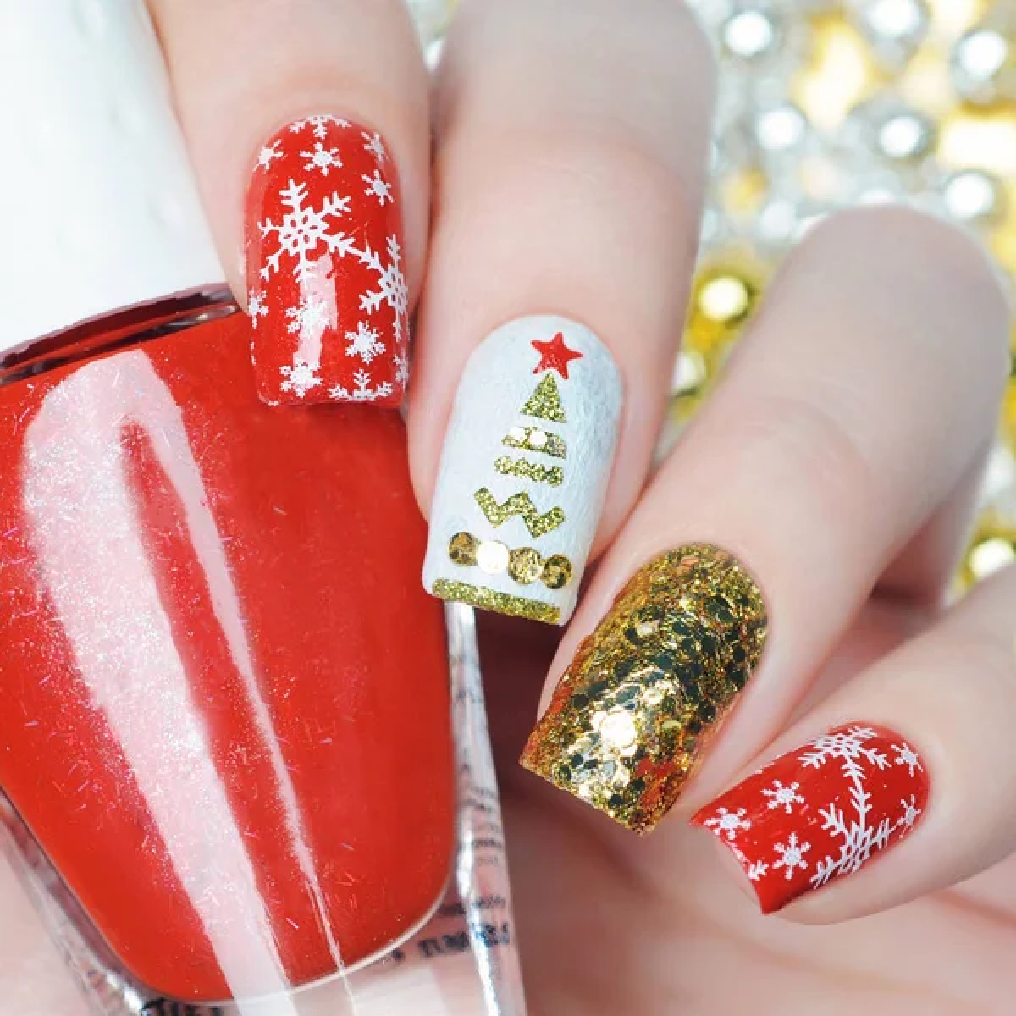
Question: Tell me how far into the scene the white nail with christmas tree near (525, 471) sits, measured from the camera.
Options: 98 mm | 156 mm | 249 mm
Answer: 98 mm

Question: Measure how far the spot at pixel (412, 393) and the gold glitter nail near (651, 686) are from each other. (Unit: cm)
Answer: 2.2 cm.

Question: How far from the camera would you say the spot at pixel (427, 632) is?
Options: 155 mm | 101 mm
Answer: 101 mm

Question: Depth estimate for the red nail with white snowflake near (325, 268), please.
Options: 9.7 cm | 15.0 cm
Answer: 9.7 cm

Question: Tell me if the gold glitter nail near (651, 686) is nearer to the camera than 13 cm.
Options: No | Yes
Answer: Yes

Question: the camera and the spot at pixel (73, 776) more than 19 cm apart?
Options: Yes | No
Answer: No

